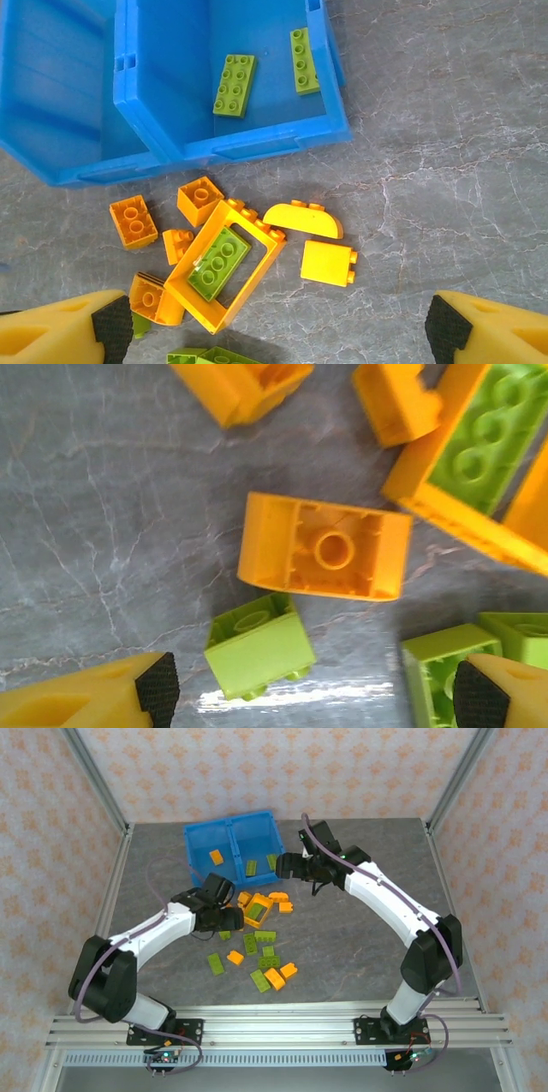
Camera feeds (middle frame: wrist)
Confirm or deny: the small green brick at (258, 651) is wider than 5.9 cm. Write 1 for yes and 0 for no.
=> 0
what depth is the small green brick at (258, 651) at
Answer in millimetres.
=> Around 126 mm.
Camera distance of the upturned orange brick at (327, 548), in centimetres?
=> About 14.2 cm from the camera.
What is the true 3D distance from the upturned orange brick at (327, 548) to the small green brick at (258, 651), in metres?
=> Approximately 0.042 m.
